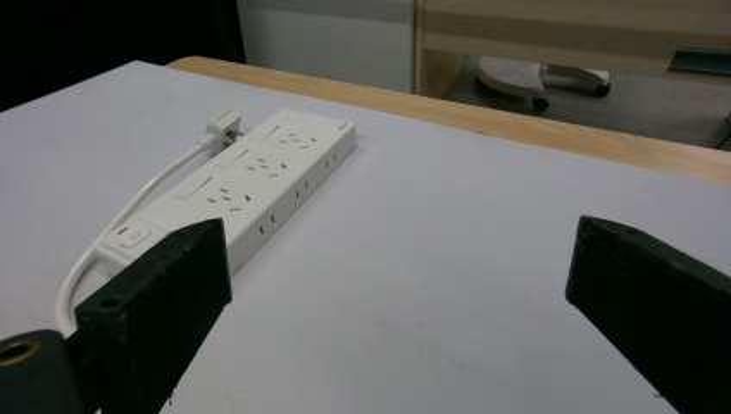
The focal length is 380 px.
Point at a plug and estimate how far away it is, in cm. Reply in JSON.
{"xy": [221, 130], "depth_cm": 34.7}
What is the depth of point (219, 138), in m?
0.35
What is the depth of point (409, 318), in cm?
21.9
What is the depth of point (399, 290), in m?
0.23
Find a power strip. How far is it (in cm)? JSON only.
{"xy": [252, 185], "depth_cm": 28.6}
